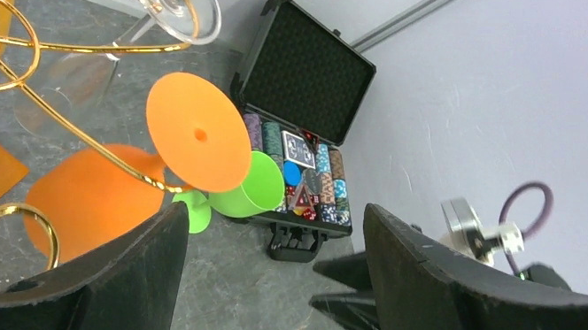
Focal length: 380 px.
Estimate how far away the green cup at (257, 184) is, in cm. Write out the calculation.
Actual size ≈ 9.8 cm
Edge pixels: (227, 215), (277, 166)
Apparent size = √((277 - 227)² + (215 - 166)²) = 70 px
Depth = focal length × actual size / apparent size = 380 × 9.8 / 70 = 53.2 cm
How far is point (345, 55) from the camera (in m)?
0.829
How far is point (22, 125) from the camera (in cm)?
46.8
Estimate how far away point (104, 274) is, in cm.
8.2
